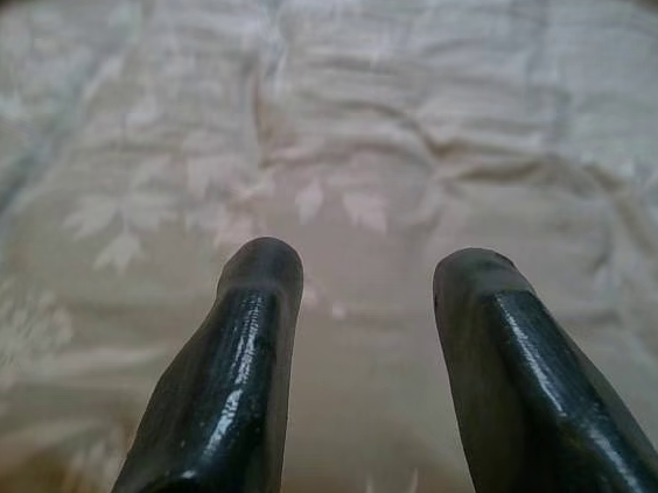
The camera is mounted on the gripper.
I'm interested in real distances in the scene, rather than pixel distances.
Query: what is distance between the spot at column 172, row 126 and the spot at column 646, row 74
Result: approx. 18.4 inches
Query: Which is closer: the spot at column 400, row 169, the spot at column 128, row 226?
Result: the spot at column 128, row 226
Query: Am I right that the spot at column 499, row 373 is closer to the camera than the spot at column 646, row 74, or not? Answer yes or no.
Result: yes
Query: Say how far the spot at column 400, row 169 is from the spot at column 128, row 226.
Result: approx. 8.1 inches
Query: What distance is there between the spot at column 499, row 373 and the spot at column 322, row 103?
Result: approx. 14.6 inches
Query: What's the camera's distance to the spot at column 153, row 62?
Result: approx. 16.5 inches
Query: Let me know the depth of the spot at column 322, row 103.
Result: approx. 16.0 inches
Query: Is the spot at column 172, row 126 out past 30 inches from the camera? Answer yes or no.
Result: no
